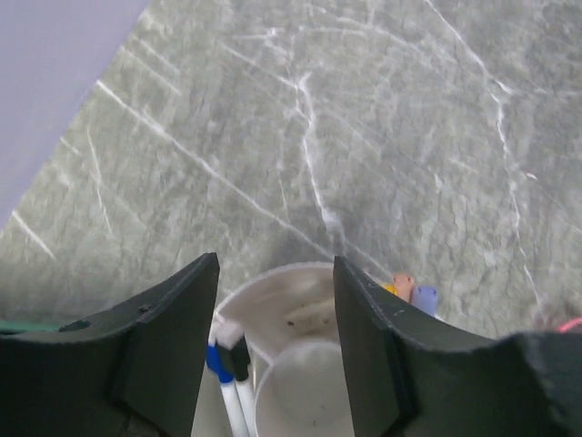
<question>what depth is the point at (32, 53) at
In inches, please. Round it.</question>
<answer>It's about 12 in away.</answer>
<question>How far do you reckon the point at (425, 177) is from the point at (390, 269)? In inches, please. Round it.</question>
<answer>Best guess: 4 in.</answer>
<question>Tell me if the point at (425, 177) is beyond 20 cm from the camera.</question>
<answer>yes</answer>
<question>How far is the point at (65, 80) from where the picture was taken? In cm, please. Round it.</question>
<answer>I'd say 33 cm.</answer>
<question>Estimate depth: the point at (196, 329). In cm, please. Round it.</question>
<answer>Depth: 12 cm.</answer>
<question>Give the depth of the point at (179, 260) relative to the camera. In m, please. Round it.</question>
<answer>It's 0.31 m away.</answer>
